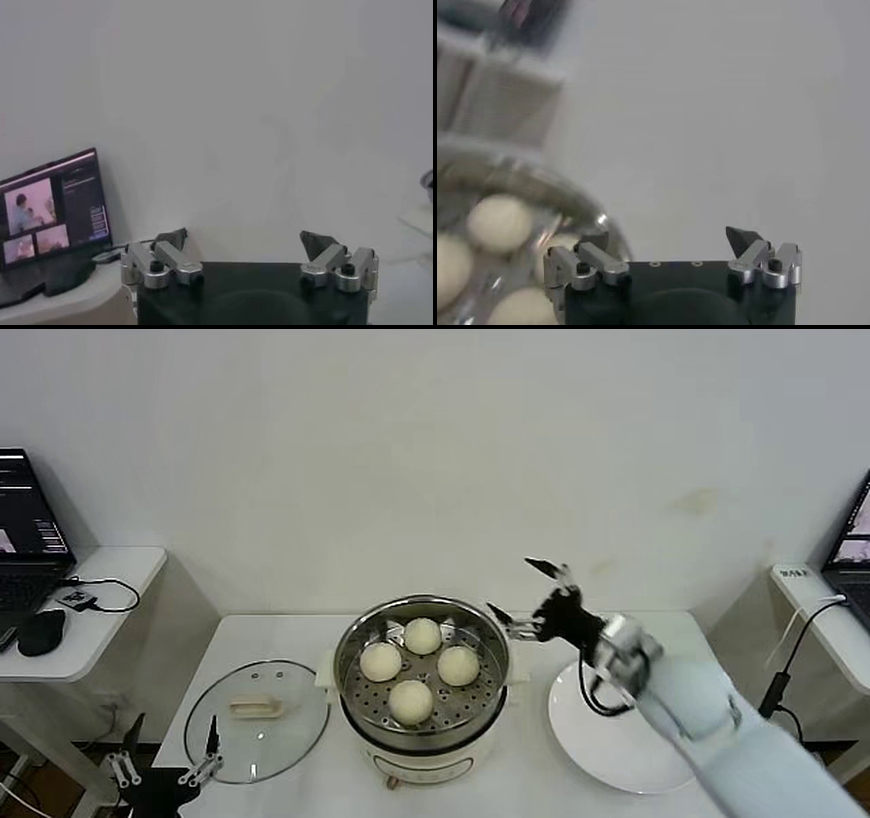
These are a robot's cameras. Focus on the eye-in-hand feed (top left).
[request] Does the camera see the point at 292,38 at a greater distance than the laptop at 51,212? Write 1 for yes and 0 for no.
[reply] 0
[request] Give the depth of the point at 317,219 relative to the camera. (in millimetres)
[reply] Roughly 645 mm from the viewpoint.
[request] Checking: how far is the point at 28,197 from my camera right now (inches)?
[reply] Close to 32.3 in.
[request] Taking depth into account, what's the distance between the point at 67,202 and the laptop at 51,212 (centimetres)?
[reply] It's about 5.9 cm.
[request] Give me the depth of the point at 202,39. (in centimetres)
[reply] It's roughly 70.2 cm from the lens.
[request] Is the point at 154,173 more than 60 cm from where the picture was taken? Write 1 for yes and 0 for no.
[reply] 1
